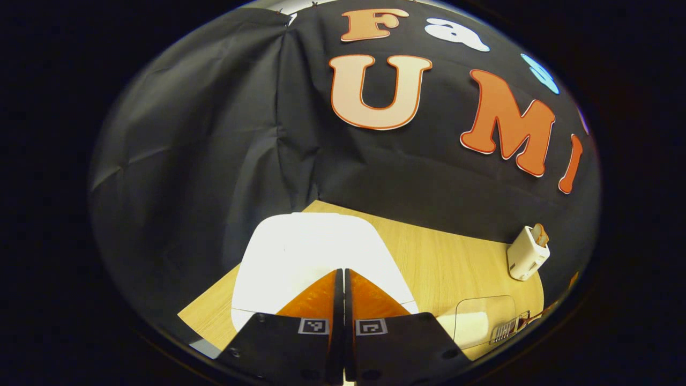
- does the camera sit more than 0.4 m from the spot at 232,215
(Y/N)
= Y
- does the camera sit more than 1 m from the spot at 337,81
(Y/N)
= N
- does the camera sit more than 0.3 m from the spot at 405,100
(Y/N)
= Y
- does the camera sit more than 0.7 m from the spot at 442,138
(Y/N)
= N
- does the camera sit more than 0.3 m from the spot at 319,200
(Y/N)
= Y
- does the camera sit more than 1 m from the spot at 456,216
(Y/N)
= N
